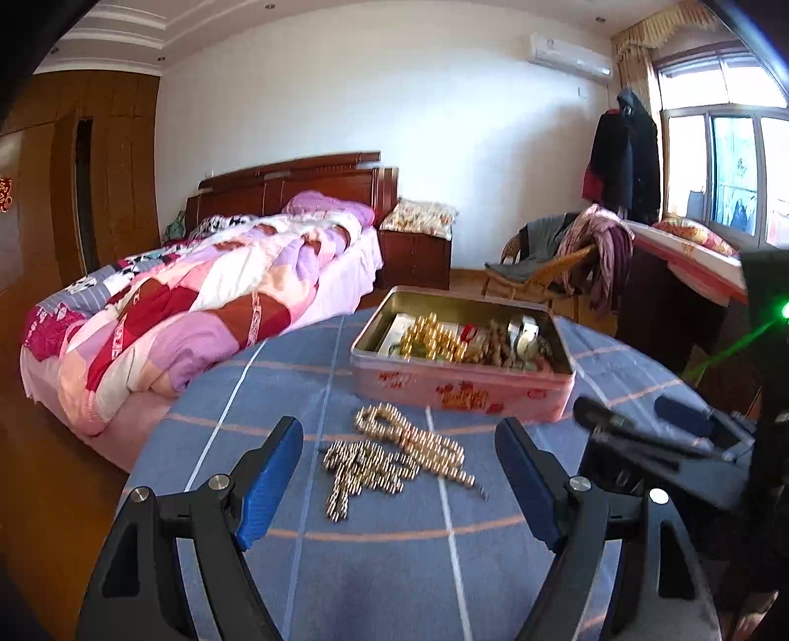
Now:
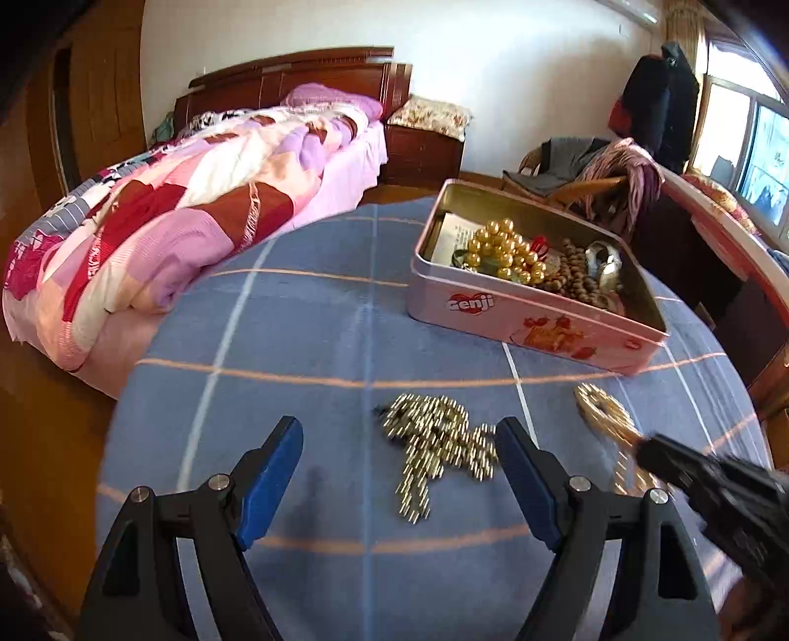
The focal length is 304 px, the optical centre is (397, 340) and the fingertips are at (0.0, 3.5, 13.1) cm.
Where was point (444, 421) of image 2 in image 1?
[365, 457]
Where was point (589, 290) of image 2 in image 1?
[505, 358]
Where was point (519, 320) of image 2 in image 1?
[432, 389]
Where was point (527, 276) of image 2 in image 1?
[450, 356]
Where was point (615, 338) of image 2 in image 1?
[518, 392]
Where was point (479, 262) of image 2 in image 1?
[410, 351]
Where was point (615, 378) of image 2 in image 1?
[533, 425]
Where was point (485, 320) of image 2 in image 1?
[407, 392]
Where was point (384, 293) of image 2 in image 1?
[341, 379]
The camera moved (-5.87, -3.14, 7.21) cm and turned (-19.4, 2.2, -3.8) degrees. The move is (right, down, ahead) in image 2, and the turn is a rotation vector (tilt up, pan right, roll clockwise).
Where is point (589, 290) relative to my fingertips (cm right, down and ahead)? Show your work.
Same point in image 1: (505, 358)
Lens distortion: too large to triangulate
Depth ~ 21.1 cm
Right of the camera ~ 15.6 cm
Down from the camera ~ -4.1 cm
From the fingertips = (right, down, depth) - fingertips = (15.6, -4.1, 21.1) - (0.0, 3.5, 13.1) = (15.6, -7.6, 8.0) cm
Between the fingers? no
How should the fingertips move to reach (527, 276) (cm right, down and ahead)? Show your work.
Same point in image 1: (450, 356)
Lens distortion: too large to triangulate
Depth ~ 22.0 cm
Right of the camera ~ 10.2 cm
Down from the camera ~ -5.0 cm
From the fingertips = (right, down, depth) - fingertips = (10.2, -5.0, 22.0) - (0.0, 3.5, 13.1) = (10.2, -8.5, 8.9) cm
Between the fingers? no
